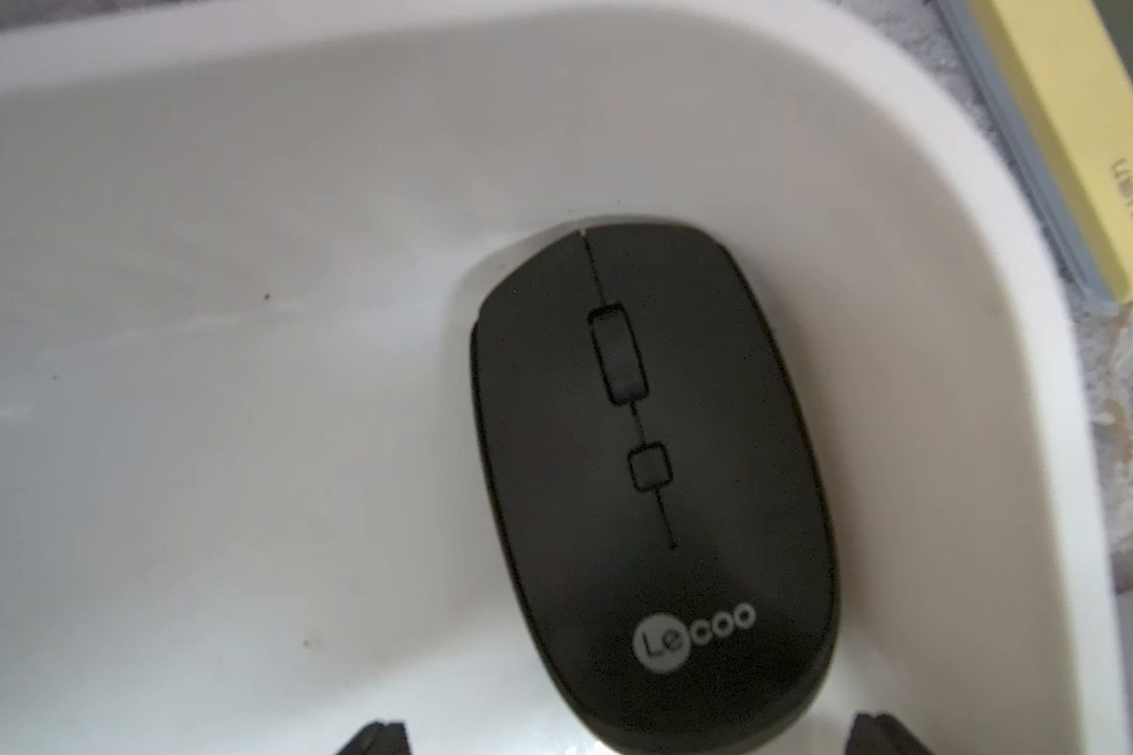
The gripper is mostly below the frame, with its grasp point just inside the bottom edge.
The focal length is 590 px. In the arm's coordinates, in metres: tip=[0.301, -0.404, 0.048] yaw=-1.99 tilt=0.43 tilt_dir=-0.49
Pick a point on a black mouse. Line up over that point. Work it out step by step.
Black mouse: at (645, 448)
Spot straight below the gripper: (628, 738)
Offset right in the picture ≈ 0.003 m
Offset up in the picture ≈ 0.044 m
Picture right, in the arm's axes = (cos(yaw), sin(yaw)) = (cos(-1.99), sin(-1.99)) = (-0.407, -0.913)
Picture up, in the arm's axes = (-sin(yaw), cos(yaw)) = (0.913, -0.407)
Move = offset right × picture right + offset up × picture up = 0.003 × (-0.407, -0.913) + 0.044 × (0.913, -0.407) = (0.039, -0.021) m
Goal = tip + move = (0.301, -0.404) + (0.039, -0.021) = (0.340, -0.425) m
Length of the move = √(0.039² + (-0.021)²) = 0.044 m
Already lined up (within 0.02 m)? 0.044 ≥ 0.02, so no
